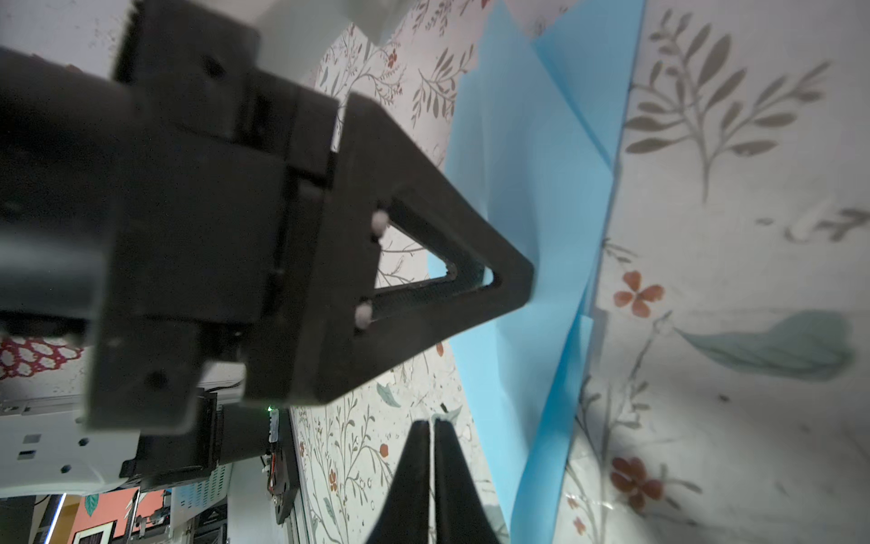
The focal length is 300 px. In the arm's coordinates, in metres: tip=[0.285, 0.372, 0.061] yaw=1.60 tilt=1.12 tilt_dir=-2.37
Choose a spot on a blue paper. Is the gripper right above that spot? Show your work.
Blue paper: at (533, 146)
Going straight down, the gripper lands at: (515, 420)
Offset right in the picture ~ 0.021 m
Offset up in the picture ~ 0.100 m
Picture right, in the arm's axes = (cos(yaw), sin(yaw)) = (cos(1.60), sin(1.60)) = (-0.029, 1.000)
Picture up, in the arm's axes = (-sin(yaw), cos(yaw)) = (-1.000, -0.029)
Move = offset right * picture right + offset up * picture up = 0.021 * (-0.029, 1.000) + 0.100 * (-1.000, -0.029) = (-0.101, 0.018) m
Goal = tip + move = (0.285, 0.372) + (-0.101, 0.018) = (0.184, 0.390) m
Distance to move = sqrt((-0.101)**2 + 0.018**2) = 0.103 m
Lined up (within 0.02 m)? 0.103 >= 0.02, so no
